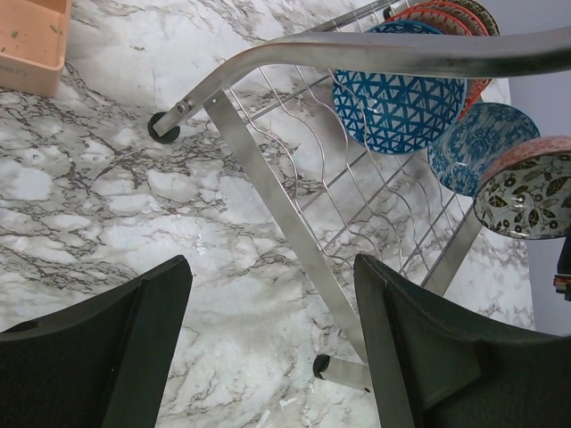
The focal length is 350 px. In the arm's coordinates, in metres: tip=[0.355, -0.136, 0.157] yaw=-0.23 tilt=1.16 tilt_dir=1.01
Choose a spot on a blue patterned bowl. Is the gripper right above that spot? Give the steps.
Blue patterned bowl: pixel (409, 111)
Where the gripper would land: (163, 270)
Gap right in the picture ≈ 0.183 m
Gap up in the picture ≈ 0.144 m
Picture right, in the arm's axes = (cos(yaw), sin(yaw)) = (cos(-0.23), sin(-0.23)) = (0.974, -0.228)
Picture up, in the arm's axes = (-sin(yaw), cos(yaw)) = (0.228, 0.974)
Move = gap right × picture right + gap up × picture up = 0.183 × (0.974, -0.228) + 0.144 × (0.228, 0.974) = (0.211, 0.099) m
New position = tip + move = (0.355, -0.136) + (0.211, 0.099) = (0.566, -0.037) m
Length of the move = √(0.211² + 0.099²) = 0.233 m
Lined up (within 0.02 m)? 0.233 ≥ 0.02, so no
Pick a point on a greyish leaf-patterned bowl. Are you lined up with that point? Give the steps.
Greyish leaf-patterned bowl: pixel (524, 193)
Where the gripper would land: (163, 270)
Gap right in the picture ≈ 0.280 m
Gap up in the picture ≈ 0.070 m
Picture right, in the arm's axes = (cos(yaw), sin(yaw)) = (cos(-0.23), sin(-0.23)) = (0.974, -0.228)
Picture up, in the arm's axes = (-sin(yaw), cos(yaw)) = (0.228, 0.974)
Move = gap right × picture right + gap up × picture up = 0.280 × (0.974, -0.228) + 0.070 × (0.228, 0.974) = (0.289, 0.004) m
New position = tip + move = (0.355, -0.136) + (0.289, 0.004) = (0.644, -0.132) m
Length of the move = √(0.289² + 0.004²) = 0.289 m
Lined up (within 0.02 m)? 0.289 ≥ 0.02, so no
